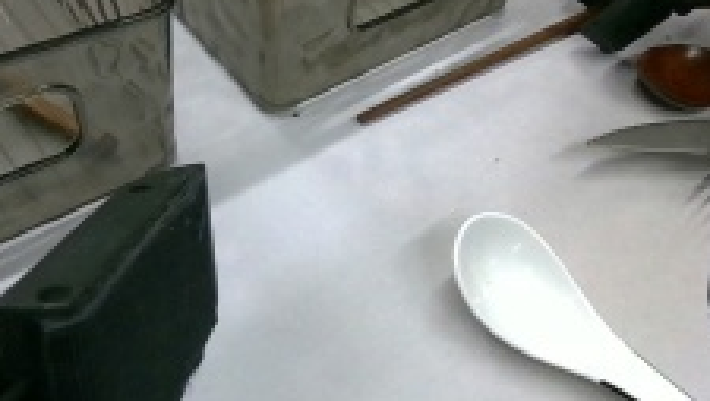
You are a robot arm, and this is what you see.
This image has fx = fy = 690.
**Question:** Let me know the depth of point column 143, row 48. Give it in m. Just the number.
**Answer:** 0.204

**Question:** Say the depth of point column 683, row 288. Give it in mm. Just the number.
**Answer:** 261

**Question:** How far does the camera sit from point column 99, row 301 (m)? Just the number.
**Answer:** 0.069

